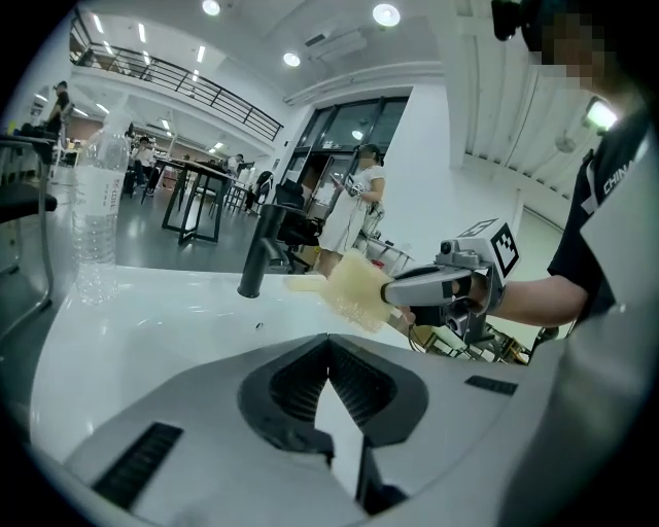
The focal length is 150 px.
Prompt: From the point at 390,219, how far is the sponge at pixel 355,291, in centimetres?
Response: approx. 255 cm

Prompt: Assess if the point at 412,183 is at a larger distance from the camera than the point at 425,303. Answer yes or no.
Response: yes

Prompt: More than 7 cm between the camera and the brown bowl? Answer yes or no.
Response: not in frame

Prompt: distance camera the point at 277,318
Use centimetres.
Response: approx. 30 cm

